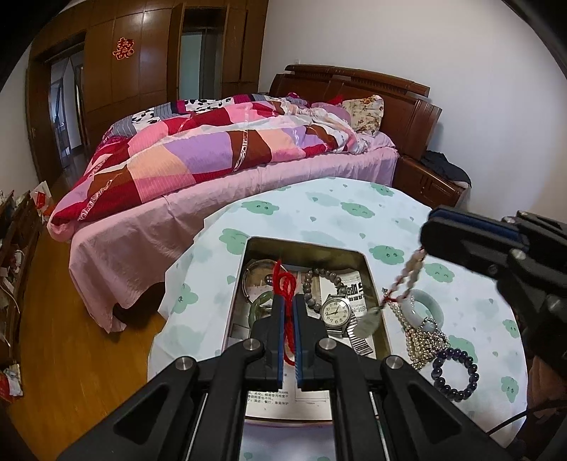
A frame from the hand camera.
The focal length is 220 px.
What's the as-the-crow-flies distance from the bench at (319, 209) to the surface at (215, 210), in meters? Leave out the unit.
0.469
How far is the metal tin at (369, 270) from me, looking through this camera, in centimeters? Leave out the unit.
24.4
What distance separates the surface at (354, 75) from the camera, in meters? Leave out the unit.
1.484
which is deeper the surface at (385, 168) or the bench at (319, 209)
surface at (385, 168)
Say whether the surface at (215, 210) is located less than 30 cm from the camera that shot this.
No.
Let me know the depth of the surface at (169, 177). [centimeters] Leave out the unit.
64.0
